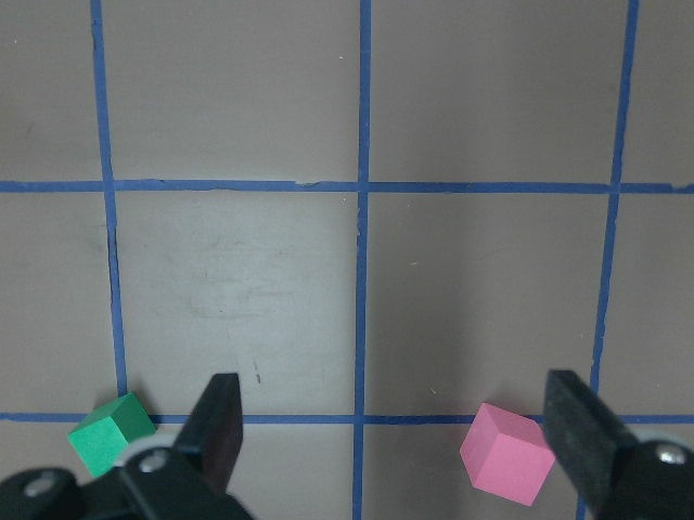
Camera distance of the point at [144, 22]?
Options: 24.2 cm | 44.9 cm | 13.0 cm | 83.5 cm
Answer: 44.9 cm
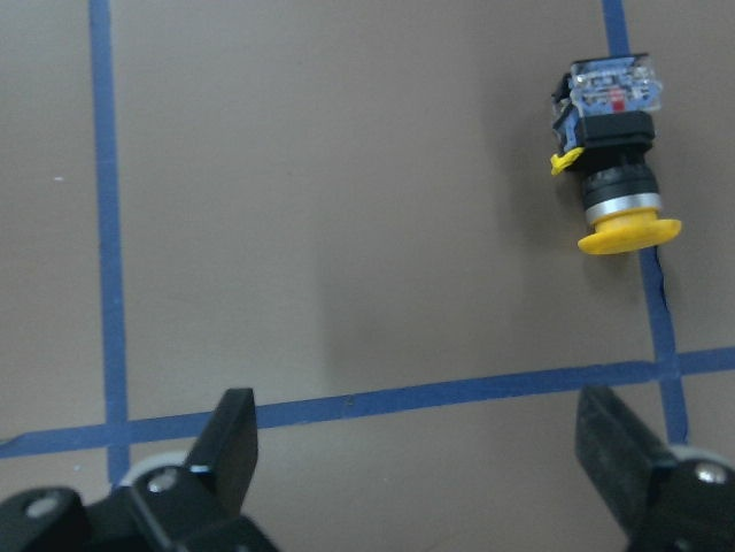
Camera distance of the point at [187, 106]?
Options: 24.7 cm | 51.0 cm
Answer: 24.7 cm
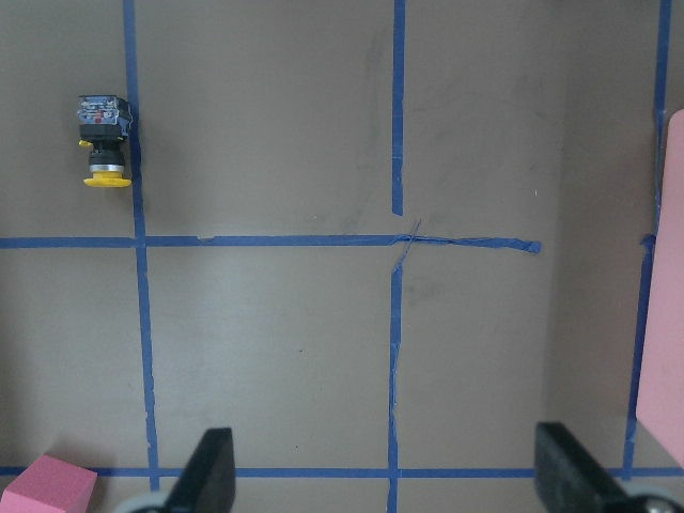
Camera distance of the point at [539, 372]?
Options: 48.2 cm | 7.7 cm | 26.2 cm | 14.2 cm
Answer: 48.2 cm
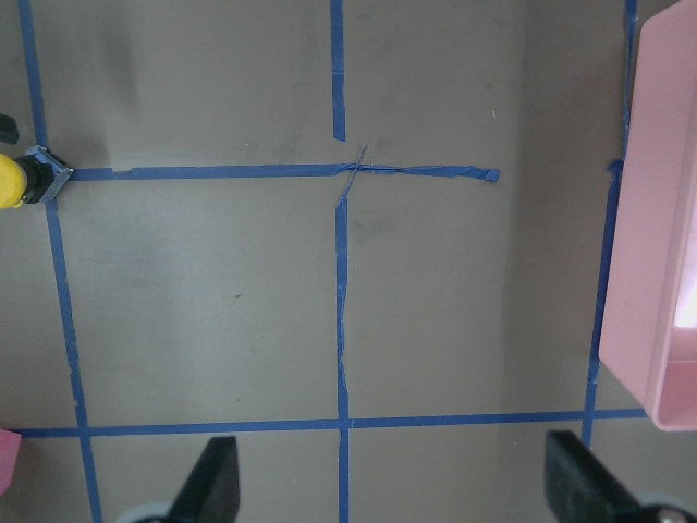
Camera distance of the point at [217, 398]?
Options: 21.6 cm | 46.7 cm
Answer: 46.7 cm
